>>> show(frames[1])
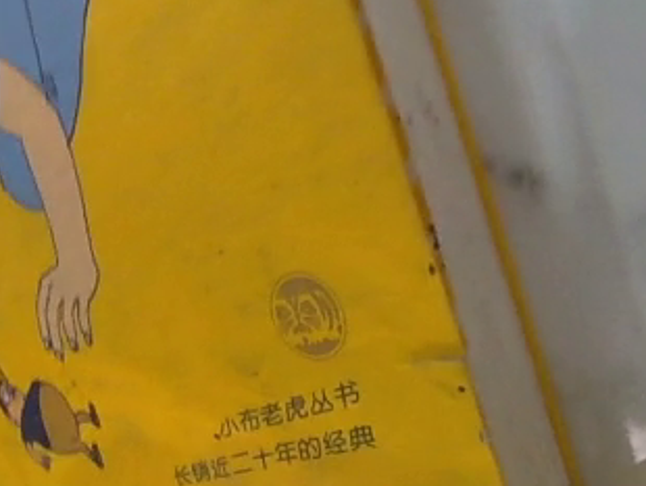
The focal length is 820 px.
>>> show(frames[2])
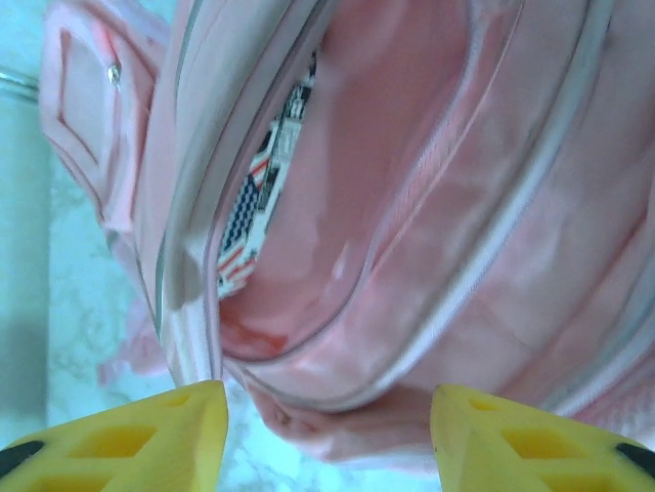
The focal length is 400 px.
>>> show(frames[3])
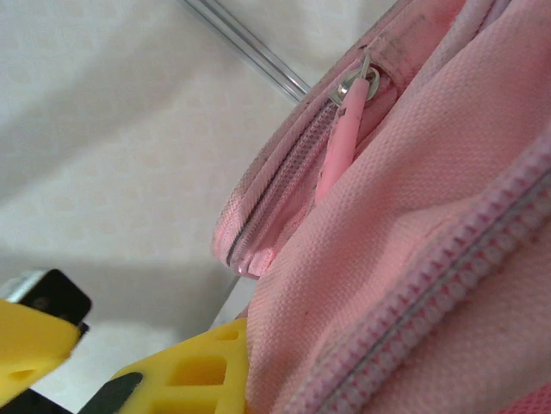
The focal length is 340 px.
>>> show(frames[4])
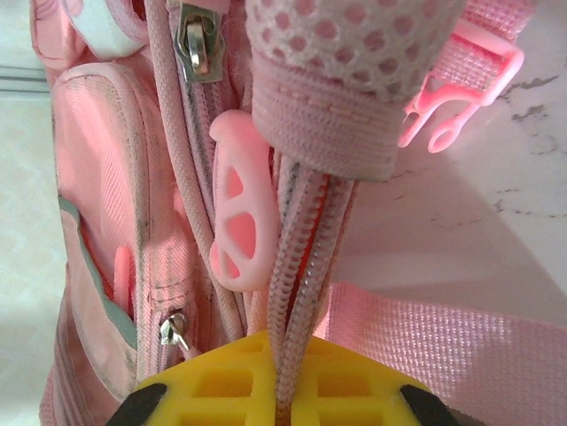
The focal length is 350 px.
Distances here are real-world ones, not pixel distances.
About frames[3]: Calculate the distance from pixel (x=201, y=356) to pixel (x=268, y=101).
Approximately 64.9 cm.
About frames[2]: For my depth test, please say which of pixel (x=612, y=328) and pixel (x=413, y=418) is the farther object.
Pixel (x=413, y=418) is more distant.
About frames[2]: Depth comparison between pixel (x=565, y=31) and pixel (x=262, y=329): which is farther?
Pixel (x=262, y=329), I'd say.
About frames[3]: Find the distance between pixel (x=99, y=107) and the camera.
It's about 54.8 cm away.
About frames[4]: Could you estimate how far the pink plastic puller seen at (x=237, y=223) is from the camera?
Roughly 7.2 cm from the viewpoint.
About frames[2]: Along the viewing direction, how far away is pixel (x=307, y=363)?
About 18.6 cm.
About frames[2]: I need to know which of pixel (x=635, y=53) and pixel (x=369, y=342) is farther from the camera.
Pixel (x=369, y=342) is further.
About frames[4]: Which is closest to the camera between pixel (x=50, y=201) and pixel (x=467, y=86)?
That would be pixel (x=467, y=86).
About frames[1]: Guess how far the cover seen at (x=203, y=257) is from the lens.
About 9.7 cm.
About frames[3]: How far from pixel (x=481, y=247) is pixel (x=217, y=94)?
roughly 63.3 cm
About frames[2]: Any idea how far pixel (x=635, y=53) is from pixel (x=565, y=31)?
About 2.1 cm apart.
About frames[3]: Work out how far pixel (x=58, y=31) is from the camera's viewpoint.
Roughly 51.4 cm.
